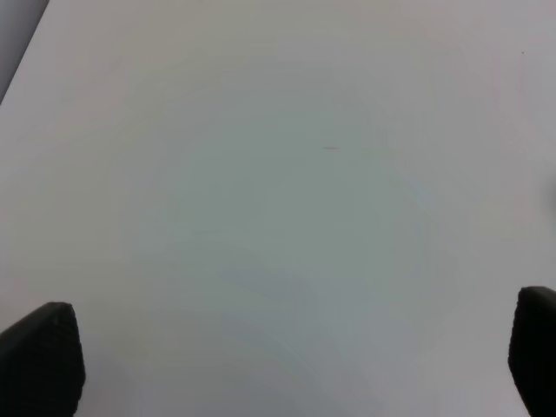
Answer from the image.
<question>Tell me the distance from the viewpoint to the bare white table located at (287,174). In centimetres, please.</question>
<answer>Roughly 42.7 centimeters.</answer>
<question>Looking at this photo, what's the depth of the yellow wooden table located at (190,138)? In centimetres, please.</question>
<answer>No yellow wooden table in view, so I can't say.</answer>
